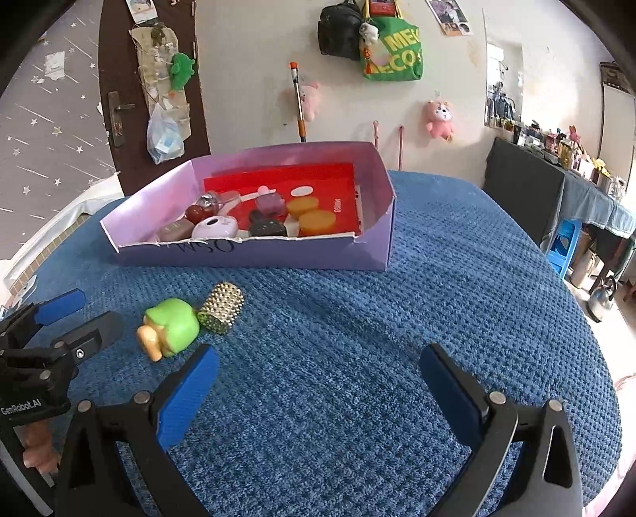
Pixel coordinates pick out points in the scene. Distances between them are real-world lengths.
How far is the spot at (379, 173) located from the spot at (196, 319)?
Just about 8.8 inches.
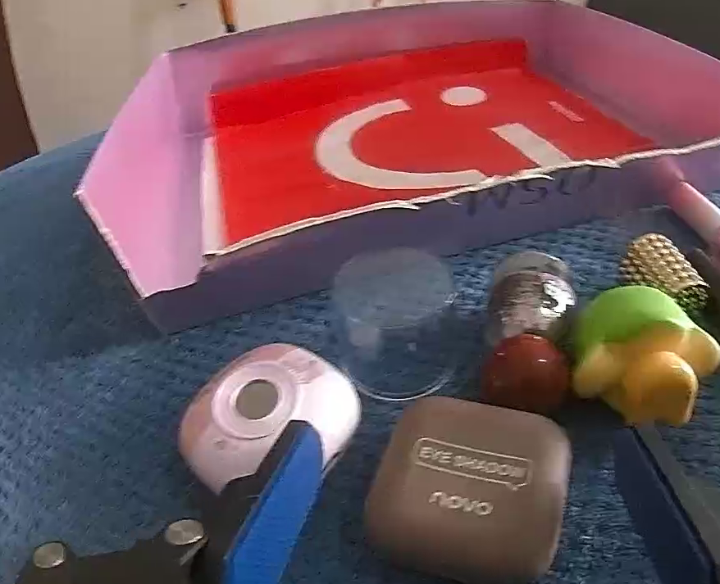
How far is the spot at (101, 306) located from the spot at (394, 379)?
Just about 5.7 inches.
